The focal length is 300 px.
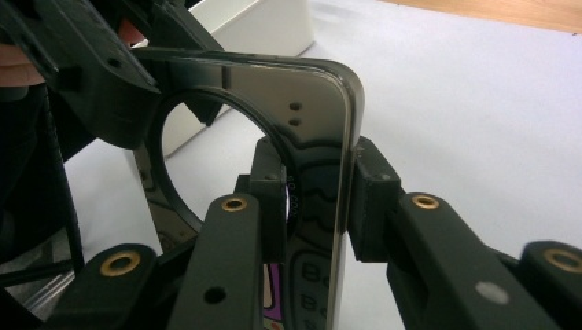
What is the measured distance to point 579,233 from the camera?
0.18 m

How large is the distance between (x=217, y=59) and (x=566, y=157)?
25.7 centimetres

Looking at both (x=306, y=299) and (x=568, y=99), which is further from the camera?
(x=568, y=99)

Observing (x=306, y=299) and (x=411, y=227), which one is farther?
(x=306, y=299)

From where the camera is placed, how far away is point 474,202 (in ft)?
0.71

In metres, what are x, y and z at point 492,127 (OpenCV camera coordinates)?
(0.170, -0.033, 0.249)

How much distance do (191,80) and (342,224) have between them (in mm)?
64

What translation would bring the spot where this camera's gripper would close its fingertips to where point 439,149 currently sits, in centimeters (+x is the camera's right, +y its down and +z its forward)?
(11.9, -2.2, 14.0)

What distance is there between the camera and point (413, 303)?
65 mm

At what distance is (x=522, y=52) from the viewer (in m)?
0.29

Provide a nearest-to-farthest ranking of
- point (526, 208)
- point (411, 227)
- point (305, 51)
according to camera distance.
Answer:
1. point (411, 227)
2. point (526, 208)
3. point (305, 51)

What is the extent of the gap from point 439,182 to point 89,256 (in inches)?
13.74

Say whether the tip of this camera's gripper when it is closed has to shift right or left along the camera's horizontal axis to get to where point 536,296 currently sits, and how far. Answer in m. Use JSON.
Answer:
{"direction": "right", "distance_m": 0.038}

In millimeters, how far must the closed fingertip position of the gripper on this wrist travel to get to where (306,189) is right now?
24

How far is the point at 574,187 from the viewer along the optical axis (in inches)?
7.89

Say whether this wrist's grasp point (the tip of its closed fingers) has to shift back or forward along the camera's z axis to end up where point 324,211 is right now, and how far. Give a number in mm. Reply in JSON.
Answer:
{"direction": "back", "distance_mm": 23}

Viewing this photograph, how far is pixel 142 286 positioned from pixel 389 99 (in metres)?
0.30

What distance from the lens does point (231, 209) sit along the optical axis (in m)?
0.07

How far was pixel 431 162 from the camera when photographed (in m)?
0.25

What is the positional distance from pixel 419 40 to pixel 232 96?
1.103ft

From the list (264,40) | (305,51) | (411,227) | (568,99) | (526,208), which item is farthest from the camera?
(305,51)

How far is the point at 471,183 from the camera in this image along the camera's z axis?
0.23m

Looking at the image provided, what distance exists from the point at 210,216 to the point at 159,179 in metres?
0.05

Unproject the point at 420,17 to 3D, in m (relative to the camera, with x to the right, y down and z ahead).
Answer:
(0.166, -0.189, 0.376)

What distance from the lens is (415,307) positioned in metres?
0.07

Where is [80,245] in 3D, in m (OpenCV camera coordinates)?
(-0.231, 0.087, 0.325)

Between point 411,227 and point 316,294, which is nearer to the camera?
point 411,227
